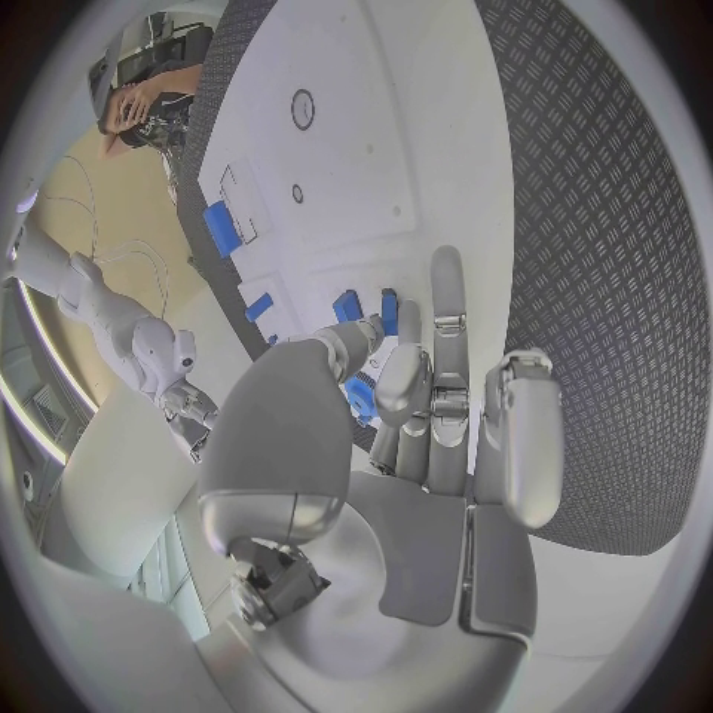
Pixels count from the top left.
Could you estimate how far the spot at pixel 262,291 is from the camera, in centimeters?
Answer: 25.5 centimeters or so.
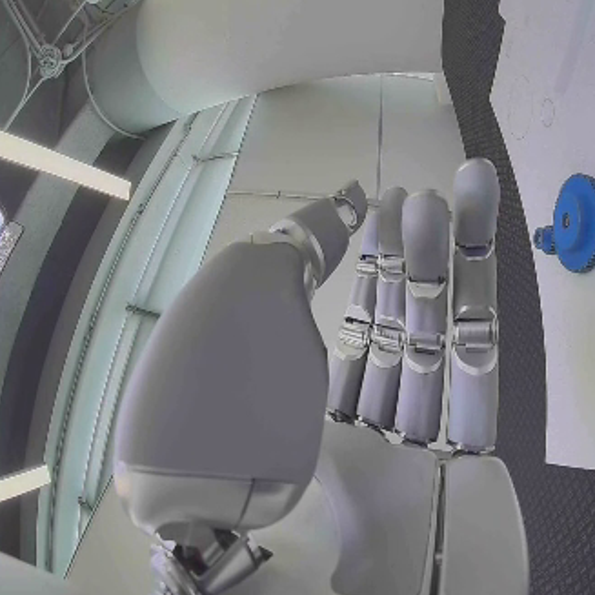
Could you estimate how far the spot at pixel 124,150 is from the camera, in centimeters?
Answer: 164.3 centimeters or so.
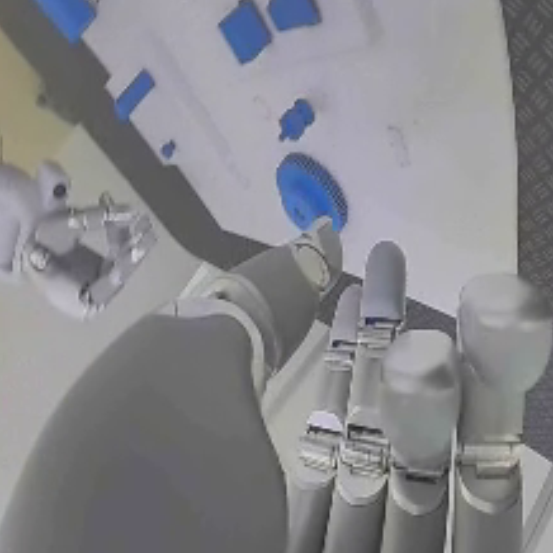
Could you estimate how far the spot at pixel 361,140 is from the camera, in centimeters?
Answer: 19.3 centimeters or so.
